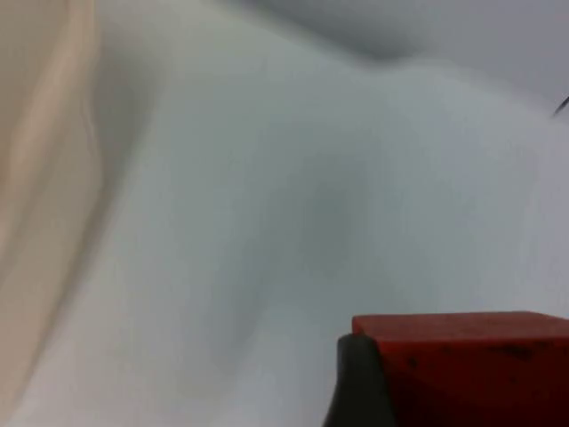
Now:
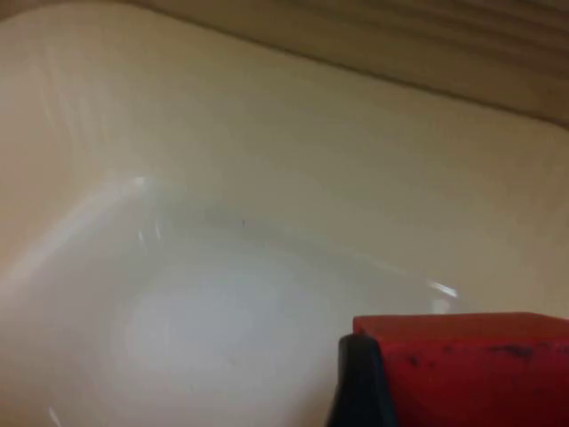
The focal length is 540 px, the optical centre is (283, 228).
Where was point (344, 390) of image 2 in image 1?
on the gripper
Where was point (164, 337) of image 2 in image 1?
out of view
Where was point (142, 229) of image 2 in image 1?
out of view
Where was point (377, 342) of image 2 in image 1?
on the gripper
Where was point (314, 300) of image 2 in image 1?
out of view
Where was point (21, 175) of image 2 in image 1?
out of view
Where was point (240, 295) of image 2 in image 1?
out of view
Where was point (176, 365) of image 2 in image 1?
out of view
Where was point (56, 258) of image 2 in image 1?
out of view
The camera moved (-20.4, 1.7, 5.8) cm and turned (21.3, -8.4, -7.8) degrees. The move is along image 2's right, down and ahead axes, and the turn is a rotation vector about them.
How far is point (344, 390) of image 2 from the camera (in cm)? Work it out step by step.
In image 1: it moves with the camera, so can't triangulate
Depth ~ 8.8 cm
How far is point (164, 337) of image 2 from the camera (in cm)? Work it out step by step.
In image 1: out of view, so can't triangulate
Depth ~ 29.6 cm
